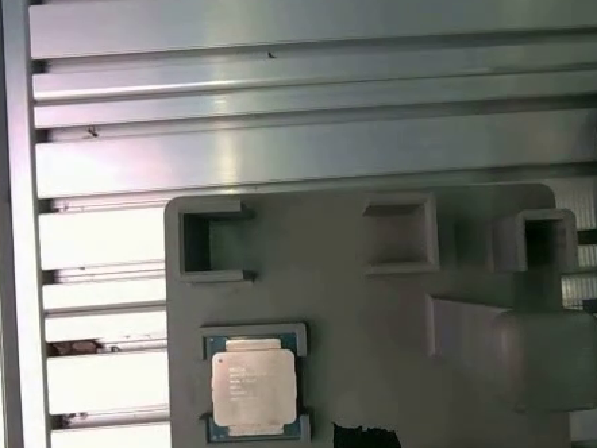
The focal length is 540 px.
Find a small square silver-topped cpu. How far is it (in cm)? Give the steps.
Pixel: (254, 382)
Edges: (212, 392), (296, 392)
Size in the image = 296 − 212 = 84 px
True size ≈ 4.3 cm
Depth = focal length × true size ÷ size in the image = 540 × 4.3 ÷ 84 = 27.6 cm
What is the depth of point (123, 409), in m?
0.292
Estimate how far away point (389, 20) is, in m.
0.307
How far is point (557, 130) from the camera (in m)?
0.308
